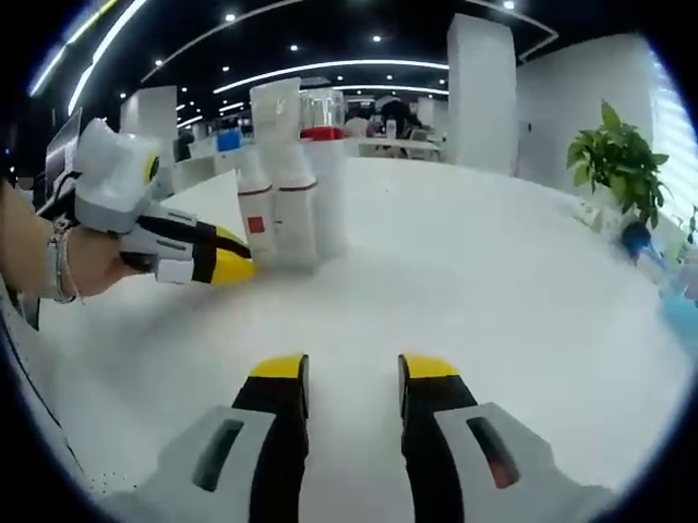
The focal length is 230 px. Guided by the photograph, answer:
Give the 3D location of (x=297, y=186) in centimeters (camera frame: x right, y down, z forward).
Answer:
(-4.5, -5.7, 17.7)

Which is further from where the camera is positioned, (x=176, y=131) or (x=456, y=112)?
(x=176, y=131)

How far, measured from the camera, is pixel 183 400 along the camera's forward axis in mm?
96

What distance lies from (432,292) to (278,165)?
0.171m

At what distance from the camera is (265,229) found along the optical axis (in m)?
0.196

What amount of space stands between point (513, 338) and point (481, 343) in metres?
0.031

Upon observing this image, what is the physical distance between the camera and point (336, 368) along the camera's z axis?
13.2cm

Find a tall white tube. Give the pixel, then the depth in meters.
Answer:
(276, 125), 0.188 meters

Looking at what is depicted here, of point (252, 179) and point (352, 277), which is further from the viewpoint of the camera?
point (352, 277)

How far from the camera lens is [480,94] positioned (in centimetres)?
175.7

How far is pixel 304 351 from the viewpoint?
0.143 metres

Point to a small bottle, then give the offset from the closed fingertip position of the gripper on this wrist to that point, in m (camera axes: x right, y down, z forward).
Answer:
(255, 218), offset (-0.097, -0.090, 0.061)

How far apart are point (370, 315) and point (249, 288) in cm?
11.4

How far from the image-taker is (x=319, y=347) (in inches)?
5.77

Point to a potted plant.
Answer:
(616, 163)

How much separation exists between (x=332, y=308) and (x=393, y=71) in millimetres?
6032

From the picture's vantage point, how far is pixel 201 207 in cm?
42.7

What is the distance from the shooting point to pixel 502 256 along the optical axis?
243 millimetres

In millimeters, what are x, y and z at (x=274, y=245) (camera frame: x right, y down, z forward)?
(-75, -11, 209)

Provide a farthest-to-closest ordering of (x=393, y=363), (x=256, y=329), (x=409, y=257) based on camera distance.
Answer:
(x=409, y=257), (x=256, y=329), (x=393, y=363)

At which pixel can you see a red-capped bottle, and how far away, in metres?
[323, 174], 0.196 metres
